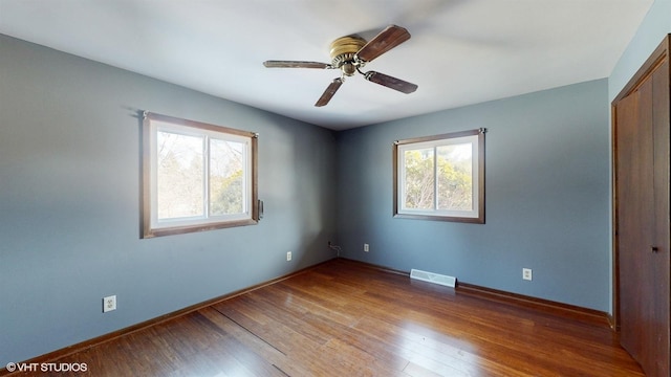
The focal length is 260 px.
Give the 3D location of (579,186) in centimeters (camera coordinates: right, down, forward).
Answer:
(245, -2, 258)

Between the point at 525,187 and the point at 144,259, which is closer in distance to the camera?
the point at 144,259

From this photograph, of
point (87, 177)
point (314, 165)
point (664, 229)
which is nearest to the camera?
point (664, 229)

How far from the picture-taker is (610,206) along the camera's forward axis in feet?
7.81

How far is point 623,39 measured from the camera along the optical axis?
5.90 ft

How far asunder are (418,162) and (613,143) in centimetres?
192

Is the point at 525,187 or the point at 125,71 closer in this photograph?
the point at 125,71

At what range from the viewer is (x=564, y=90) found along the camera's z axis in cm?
265

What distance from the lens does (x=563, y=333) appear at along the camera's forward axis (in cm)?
222

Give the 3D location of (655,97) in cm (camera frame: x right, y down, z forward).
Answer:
(190, -54, 152)

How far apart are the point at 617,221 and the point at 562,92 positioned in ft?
4.46

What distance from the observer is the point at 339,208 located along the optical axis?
4590mm

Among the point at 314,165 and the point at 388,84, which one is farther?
the point at 314,165

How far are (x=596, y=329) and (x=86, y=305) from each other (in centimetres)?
432

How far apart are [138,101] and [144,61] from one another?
405mm

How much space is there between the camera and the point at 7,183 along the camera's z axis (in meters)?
1.76

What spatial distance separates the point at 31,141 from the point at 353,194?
3593 mm

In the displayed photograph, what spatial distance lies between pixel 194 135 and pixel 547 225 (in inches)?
154

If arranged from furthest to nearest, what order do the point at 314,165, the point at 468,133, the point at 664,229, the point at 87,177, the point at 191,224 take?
1. the point at 314,165
2. the point at 468,133
3. the point at 191,224
4. the point at 87,177
5. the point at 664,229

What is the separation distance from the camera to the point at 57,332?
1.93 metres

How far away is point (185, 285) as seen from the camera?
2.64m

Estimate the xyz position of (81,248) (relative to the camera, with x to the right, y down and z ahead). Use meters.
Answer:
(-2.03, 0.48, 2.04)

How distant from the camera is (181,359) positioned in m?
1.91
